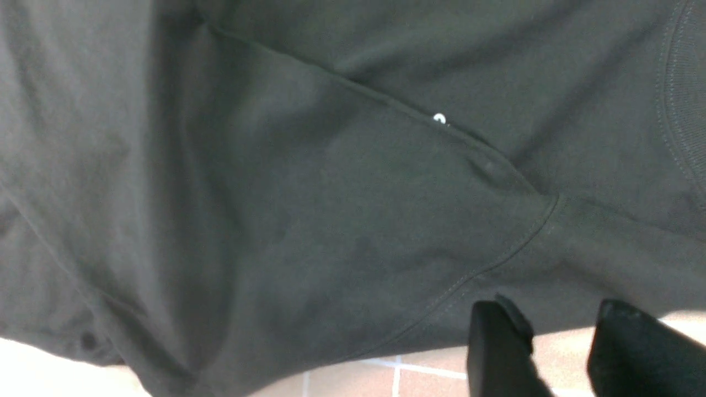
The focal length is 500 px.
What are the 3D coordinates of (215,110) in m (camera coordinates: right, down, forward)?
(-0.078, -0.052, 0.266)

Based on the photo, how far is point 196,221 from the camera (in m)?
0.267

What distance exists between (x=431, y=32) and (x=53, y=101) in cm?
21.4

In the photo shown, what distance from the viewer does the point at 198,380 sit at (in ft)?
0.936

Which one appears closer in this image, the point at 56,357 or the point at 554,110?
the point at 554,110

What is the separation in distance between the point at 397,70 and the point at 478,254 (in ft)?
0.325

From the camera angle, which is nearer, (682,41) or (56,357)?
(682,41)

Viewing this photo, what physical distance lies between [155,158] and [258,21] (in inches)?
3.60

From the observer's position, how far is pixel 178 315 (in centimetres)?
27.3

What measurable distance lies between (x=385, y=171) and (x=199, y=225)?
10.4 cm

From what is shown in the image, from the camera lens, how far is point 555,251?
0.763 feet

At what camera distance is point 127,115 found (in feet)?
0.902

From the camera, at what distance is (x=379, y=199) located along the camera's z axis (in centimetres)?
25.0

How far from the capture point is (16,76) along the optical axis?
0.289 m

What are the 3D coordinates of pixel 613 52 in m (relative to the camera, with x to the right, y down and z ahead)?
(0.115, -0.072, 0.231)

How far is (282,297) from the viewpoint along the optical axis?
0.863 ft

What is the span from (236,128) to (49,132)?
114mm

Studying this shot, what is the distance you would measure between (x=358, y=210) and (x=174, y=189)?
0.331 ft

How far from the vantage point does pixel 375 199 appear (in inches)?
9.86

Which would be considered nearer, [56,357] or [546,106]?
[546,106]

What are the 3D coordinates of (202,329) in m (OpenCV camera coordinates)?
(-0.088, 0.067, 0.275)
